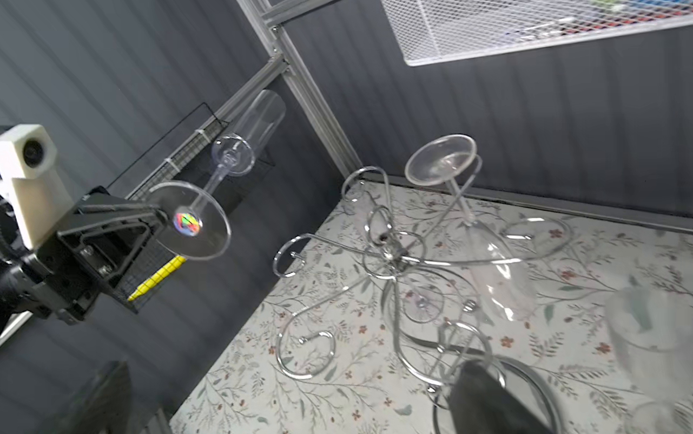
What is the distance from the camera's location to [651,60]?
18.61 inches

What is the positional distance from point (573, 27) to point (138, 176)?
725 millimetres

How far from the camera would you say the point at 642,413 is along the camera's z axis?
47.7cm

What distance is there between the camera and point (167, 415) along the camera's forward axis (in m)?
0.810

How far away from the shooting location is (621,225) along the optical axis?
621mm

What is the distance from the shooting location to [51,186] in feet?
0.832

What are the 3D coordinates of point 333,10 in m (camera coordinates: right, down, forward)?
(-0.028, -0.382, 0.682)

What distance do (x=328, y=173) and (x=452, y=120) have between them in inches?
15.71

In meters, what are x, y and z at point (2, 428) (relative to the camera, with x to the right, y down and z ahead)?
(-0.630, 0.364, 0.619)

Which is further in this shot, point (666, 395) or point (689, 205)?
point (689, 205)

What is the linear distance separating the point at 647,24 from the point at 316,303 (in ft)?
2.163

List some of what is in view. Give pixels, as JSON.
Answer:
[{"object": "wine glass rack", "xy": [393, 246]}]

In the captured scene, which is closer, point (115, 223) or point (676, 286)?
point (115, 223)

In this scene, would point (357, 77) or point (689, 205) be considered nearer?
point (689, 205)

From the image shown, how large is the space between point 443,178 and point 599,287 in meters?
0.360

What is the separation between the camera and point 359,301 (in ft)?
2.481

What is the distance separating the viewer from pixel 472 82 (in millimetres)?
634

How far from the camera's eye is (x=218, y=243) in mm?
271
